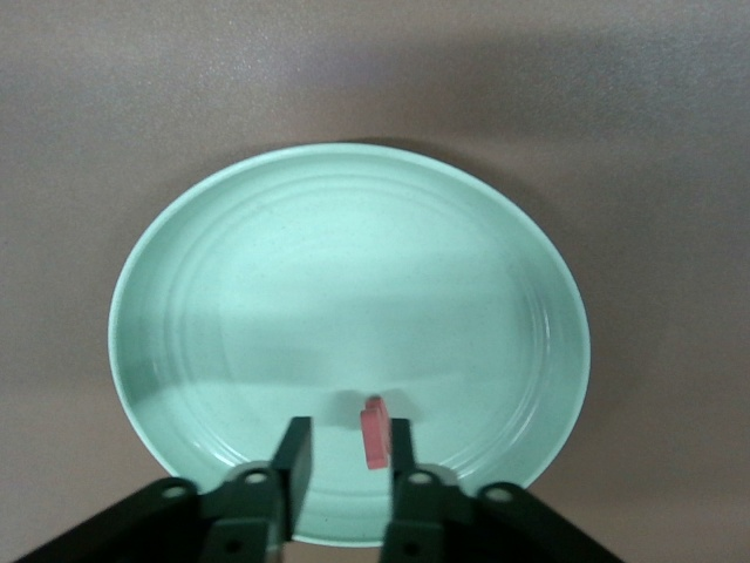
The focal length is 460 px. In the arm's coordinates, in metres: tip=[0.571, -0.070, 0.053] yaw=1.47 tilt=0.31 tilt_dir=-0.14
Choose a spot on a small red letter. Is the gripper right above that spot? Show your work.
Small red letter: at (375, 432)
Spot straight below the gripper: (357, 373)
Offset right in the image ~ 0.009 m
Offset up in the image ~ -0.015 m
Image right, in the arm's axes = (cos(yaw), sin(yaw)) = (cos(1.47), sin(1.47)) = (0.101, 0.995)
Image up, in the arm's axes = (-sin(yaw), cos(yaw)) = (-0.995, 0.101)
Move = offset right * image right + offset up * image up = 0.009 * (0.101, 0.995) + (-0.015) * (-0.995, 0.101) = (0.016, 0.007) m
New position = tip + move = (0.571, -0.070) + (0.016, 0.007) = (0.587, -0.063) m
Length of the move = sqrt(0.016**2 + 0.007**2) = 0.017 m
Lined up (within 0.02 m)? 0.017 < 0.02, so yes
